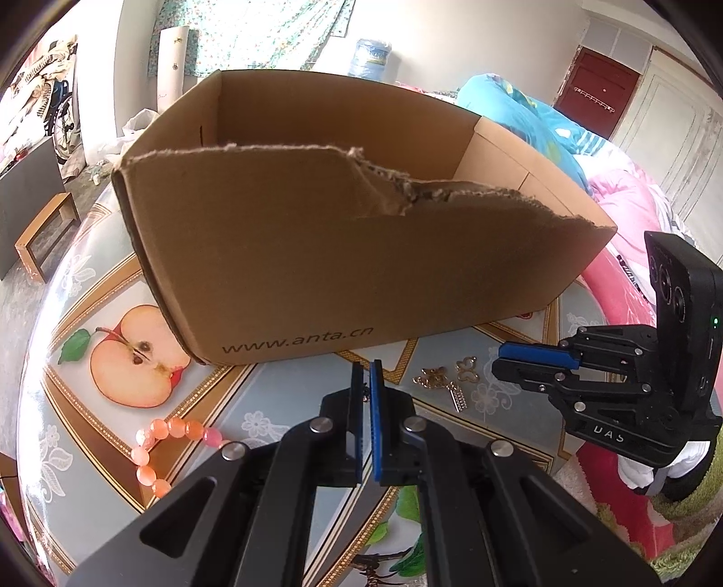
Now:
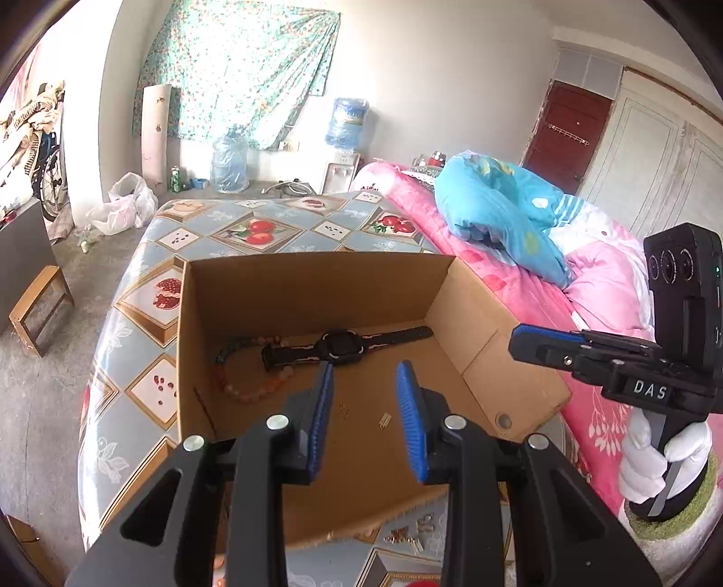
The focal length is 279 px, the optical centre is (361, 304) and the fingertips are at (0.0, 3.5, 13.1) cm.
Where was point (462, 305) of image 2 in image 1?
[490, 157]
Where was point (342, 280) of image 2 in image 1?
[367, 109]
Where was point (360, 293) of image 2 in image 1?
[386, 130]
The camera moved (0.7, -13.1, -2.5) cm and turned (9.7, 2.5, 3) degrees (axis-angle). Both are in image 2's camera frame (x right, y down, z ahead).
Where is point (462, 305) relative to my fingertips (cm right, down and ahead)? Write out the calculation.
In image 1: (490, 157)
Lens distortion: too large to triangulate
Depth ≈ 32.2 cm
Right of the camera ≈ 12.2 cm
Down from the camera ≈ 0.1 cm
Offset = (right, down, depth) - fingertips = (12.2, 0.1, 32.2) - (0.0, 3.5, 13.1) = (12.2, -3.4, 19.1) cm
Would closing now pinch that exact spot? no
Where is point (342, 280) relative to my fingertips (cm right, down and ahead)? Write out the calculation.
In image 1: (367, 109)
Lens distortion: too large to triangulate
Depth ≈ 28.5 cm
Right of the camera = (x - centre x) × depth / focal length = (342 - 361) × 28.5 / 279 = -1.9 cm
Down from the camera = (y - centre y) × depth / focal length = (280 - 304) × 28.5 / 279 = -2.5 cm
Offset = (right, down, depth) - fingertips = (-1.9, -2.5, 28.5) - (0.0, 3.5, 13.1) = (-1.9, -6.0, 15.4) cm
Would closing now pinch that exact spot? no
